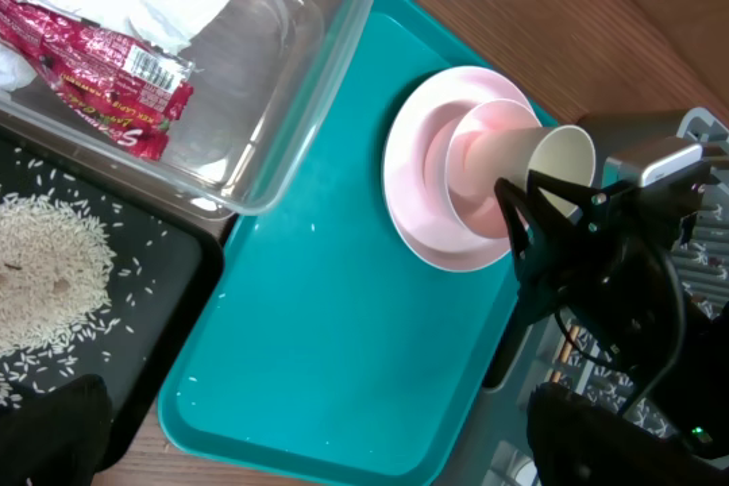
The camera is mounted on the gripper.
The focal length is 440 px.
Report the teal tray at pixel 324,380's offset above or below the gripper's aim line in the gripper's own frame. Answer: Down 21cm.
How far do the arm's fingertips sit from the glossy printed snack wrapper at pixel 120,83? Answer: Around 25cm.
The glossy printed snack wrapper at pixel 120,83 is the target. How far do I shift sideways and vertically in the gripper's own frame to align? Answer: Left 13cm / up 4cm.
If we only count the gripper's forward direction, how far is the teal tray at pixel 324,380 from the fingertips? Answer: Around 23cm.
